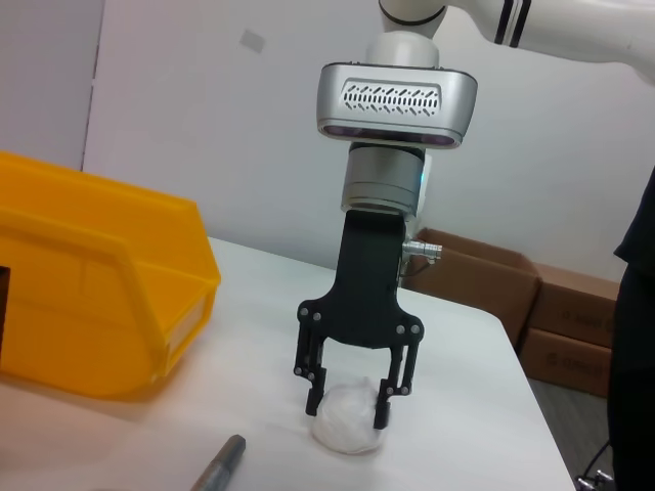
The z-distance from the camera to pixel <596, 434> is two hundred thirty-five centimetres.
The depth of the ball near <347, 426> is forty-four centimetres.
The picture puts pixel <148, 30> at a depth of eighty-three centimetres.
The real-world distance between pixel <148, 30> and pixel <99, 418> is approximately fifty-eight centimetres.
